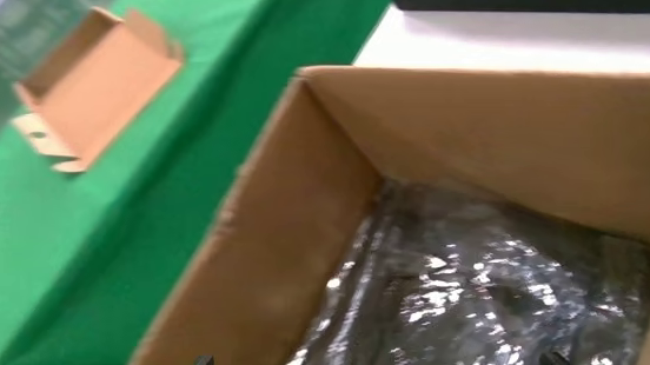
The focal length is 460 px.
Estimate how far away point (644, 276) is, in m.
0.288
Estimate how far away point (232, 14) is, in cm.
79.8
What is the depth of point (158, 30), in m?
0.816
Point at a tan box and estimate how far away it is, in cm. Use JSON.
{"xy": [101, 75], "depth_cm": 86.5}
